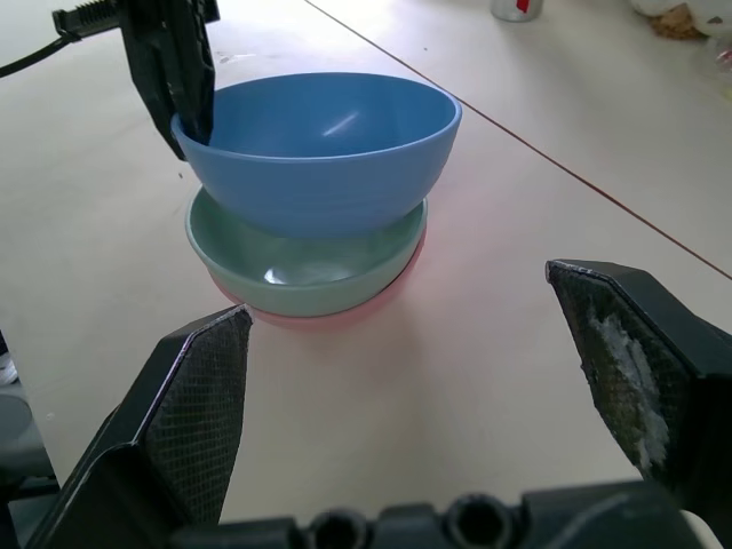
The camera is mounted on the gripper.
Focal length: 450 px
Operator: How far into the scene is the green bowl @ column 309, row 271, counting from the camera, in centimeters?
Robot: Around 24.9cm
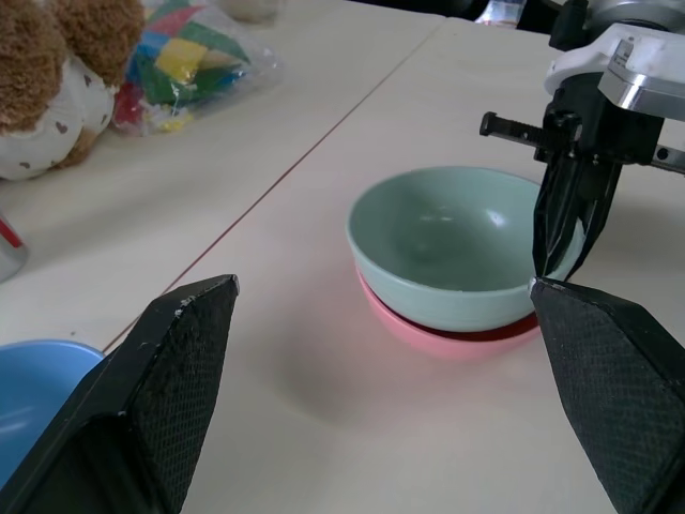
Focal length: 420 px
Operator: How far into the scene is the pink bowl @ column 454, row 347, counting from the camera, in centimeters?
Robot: Around 23.4cm
